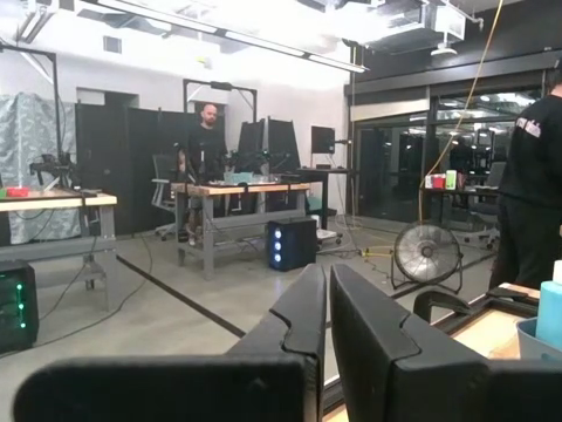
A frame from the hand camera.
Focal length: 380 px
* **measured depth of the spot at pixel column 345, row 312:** 0.081 m
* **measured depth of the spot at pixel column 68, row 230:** 3.522 m
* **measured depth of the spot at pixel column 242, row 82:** 4.964 m
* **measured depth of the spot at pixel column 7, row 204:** 1.959 m
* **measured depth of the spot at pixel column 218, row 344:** 1.962 m
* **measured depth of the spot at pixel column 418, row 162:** 4.644 m
